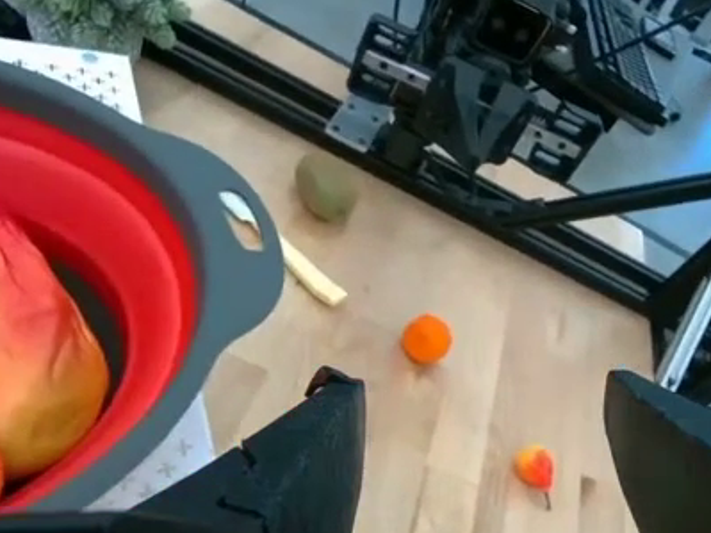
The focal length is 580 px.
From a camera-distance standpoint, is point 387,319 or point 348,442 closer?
point 348,442

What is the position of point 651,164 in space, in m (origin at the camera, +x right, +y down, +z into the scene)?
(1.466, -0.508, 2.715)

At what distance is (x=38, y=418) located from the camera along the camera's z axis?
20.2 centimetres

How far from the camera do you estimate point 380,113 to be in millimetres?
683

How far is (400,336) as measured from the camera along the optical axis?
20.40 inches

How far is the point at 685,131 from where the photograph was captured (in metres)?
3.12

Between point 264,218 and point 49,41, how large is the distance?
0.41m

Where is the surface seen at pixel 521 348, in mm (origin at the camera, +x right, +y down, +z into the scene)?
(166, 82, 558)

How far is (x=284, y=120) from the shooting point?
644mm

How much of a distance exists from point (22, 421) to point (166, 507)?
16.5 cm

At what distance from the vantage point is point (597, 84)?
871 mm

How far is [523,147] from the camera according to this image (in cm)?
42.9

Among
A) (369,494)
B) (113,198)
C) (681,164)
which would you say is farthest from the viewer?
(681,164)

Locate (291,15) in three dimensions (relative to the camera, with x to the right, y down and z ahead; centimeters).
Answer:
(-26.2, -106.7, 254.6)

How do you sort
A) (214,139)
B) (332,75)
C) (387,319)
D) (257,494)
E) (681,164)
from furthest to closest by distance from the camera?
(681,164)
(332,75)
(214,139)
(387,319)
(257,494)

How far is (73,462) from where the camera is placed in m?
0.19

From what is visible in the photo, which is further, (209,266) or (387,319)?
(387,319)

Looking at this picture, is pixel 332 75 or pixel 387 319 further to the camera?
pixel 332 75

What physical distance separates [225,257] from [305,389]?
0.817 ft

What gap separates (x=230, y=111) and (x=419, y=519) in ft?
1.48

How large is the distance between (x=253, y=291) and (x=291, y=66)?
1.848 ft

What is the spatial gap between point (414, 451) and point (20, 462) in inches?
11.97

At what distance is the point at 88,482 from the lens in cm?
16.2
